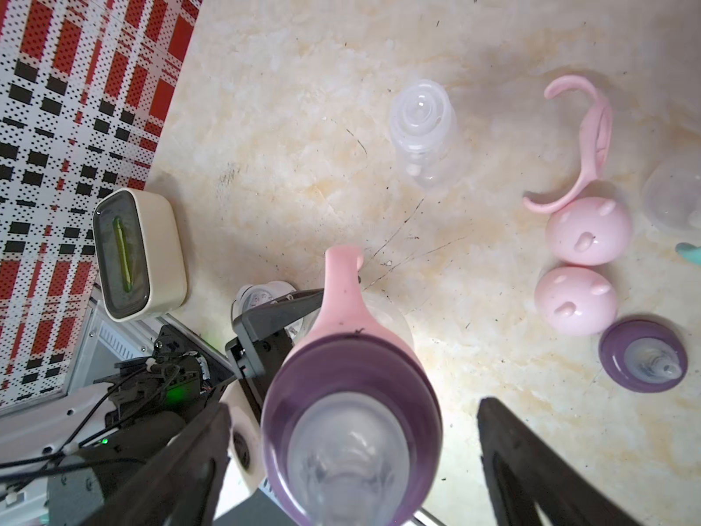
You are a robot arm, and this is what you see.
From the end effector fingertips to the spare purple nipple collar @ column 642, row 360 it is 13 inches.
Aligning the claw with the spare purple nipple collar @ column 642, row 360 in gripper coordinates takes 11 inches right and 5 inches down.
